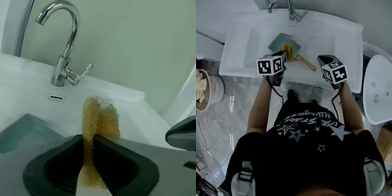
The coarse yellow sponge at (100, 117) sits 11.5 centimeters from the camera.
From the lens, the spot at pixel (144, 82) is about 81.5 centimeters away.
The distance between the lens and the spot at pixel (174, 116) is 124.9 centimeters.
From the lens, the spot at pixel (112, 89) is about 51.3 centimeters away.
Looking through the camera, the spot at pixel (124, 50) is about 59.9 centimeters away.
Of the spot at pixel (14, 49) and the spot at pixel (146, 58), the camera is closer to the spot at pixel (14, 49).
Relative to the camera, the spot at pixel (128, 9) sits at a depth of 46.0 centimeters.
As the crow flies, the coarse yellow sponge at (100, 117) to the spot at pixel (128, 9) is 64.4 centimeters.
